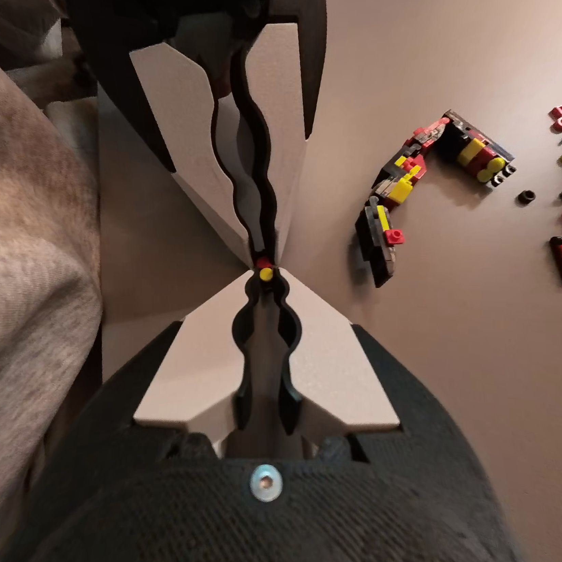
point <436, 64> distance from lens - 22 centimetres.
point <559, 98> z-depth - 21 centimetres.
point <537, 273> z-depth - 16 centimetres.
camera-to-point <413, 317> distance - 15 centimetres.
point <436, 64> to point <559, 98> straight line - 8 centimetres.
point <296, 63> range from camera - 12 centimetres.
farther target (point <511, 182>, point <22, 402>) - Point <511, 182>.
